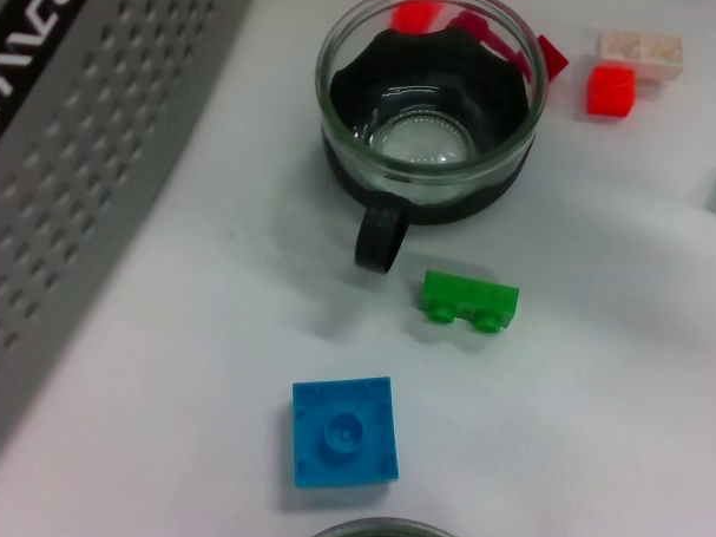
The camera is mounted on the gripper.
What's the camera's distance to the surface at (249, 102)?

29.1 cm

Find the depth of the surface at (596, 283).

25.7 cm

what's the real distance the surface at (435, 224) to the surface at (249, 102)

9.3 cm

